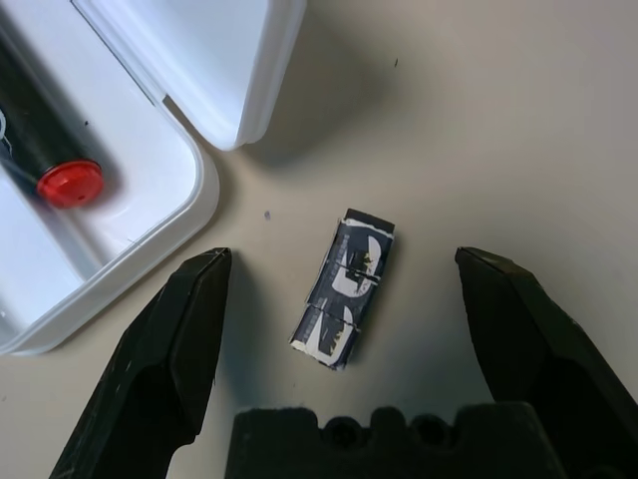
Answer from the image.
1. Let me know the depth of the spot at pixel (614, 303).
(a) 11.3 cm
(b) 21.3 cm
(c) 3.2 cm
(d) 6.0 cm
(a)
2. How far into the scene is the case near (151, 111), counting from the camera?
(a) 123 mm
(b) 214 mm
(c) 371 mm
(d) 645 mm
(a)
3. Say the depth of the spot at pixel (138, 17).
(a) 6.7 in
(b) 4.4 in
(b)
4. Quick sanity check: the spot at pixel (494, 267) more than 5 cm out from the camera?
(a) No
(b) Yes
(b)
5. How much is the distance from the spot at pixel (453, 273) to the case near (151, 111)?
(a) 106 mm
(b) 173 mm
(a)
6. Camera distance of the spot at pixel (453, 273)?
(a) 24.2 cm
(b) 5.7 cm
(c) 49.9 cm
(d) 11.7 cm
(d)
